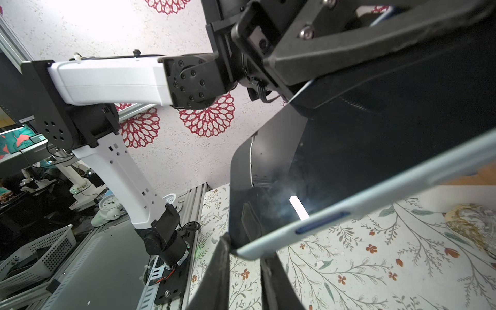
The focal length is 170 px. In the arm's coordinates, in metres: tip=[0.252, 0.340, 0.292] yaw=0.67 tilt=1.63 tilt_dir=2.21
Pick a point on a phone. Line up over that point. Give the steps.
Phone: at (398, 129)
Going straight down, the gripper lands at: (247, 250)
Gap right in the image ≈ 0.072 m
Gap up in the image ≈ -0.009 m, ignoring height (the point only appears above the landing spot because of the viewpoint)
Image right, in the arm's axes = (cos(yaw), sin(yaw)) = (cos(0.67), sin(0.67)) = (0.784, 0.621)
Image up, in the arm's axes = (-sin(yaw), cos(yaw)) = (-0.621, 0.784)
Move = gap right × image right + gap up × image up = 0.072 × (0.784, 0.621) + (-0.009) × (-0.621, 0.784) = (0.062, 0.038) m
New position = tip + move = (0.252, 0.340) + (0.062, 0.038) = (0.314, 0.378) m
Distance to move = √(0.062² + 0.038²) = 0.073 m
Lined up already (within 0.02 m)? 0.073 ≥ 0.02, so no
